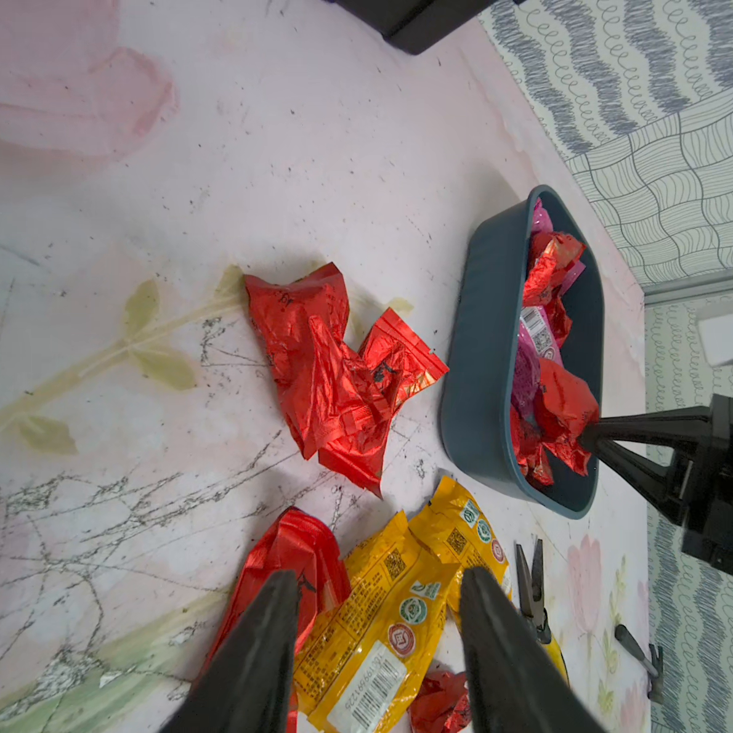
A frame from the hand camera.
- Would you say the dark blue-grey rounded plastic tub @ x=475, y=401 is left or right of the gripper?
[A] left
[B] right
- B
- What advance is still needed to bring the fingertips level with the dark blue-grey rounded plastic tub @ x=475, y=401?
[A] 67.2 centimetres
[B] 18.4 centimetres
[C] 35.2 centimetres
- B
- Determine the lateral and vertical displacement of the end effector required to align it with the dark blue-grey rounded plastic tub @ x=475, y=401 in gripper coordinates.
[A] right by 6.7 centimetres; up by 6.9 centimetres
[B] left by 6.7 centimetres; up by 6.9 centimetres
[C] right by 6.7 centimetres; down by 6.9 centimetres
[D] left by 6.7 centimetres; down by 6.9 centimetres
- C
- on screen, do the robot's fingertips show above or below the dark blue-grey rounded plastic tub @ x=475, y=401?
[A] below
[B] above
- A
